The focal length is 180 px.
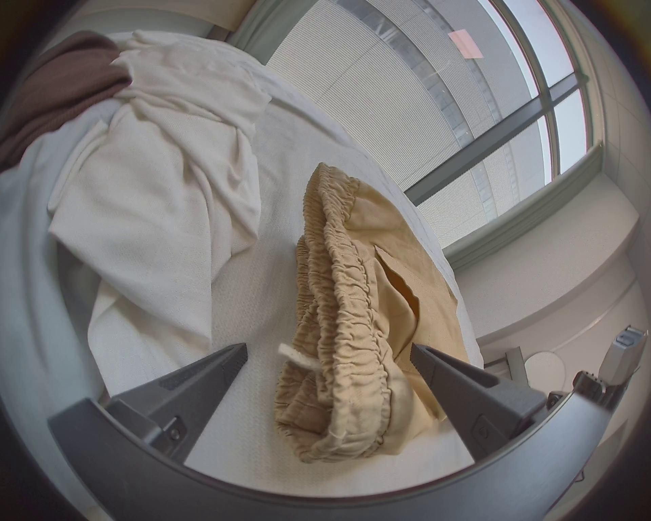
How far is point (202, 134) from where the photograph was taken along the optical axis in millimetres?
74

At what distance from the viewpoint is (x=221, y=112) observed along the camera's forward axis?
0.087 meters

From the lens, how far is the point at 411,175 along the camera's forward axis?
3.987 ft

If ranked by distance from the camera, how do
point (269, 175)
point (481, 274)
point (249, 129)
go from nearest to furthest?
point (249, 129)
point (269, 175)
point (481, 274)

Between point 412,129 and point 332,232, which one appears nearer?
point 332,232

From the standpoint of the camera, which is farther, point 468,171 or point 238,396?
point 468,171

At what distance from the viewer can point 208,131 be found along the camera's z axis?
3.07 inches

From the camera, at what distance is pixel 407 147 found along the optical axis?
1.041 metres

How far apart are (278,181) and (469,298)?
6.919ft

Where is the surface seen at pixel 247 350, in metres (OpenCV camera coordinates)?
(-0.040, 0.046, 0.079)

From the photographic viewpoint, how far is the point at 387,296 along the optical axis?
10.6 cm

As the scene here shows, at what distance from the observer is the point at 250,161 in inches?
4.51

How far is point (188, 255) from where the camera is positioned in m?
0.060

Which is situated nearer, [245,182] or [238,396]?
[238,396]

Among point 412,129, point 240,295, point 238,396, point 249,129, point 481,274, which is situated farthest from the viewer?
point 481,274

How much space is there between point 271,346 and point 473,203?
1.884 m

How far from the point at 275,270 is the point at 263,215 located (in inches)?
1.84

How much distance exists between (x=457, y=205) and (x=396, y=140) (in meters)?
0.795

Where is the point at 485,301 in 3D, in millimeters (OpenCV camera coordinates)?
(1617, 406, 1368)

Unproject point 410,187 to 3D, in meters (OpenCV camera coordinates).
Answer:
(0.692, -0.604, 1.289)

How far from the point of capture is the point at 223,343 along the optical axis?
0.072m

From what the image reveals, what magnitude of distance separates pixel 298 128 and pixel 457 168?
4.296ft

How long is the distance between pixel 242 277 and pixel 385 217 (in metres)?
0.125
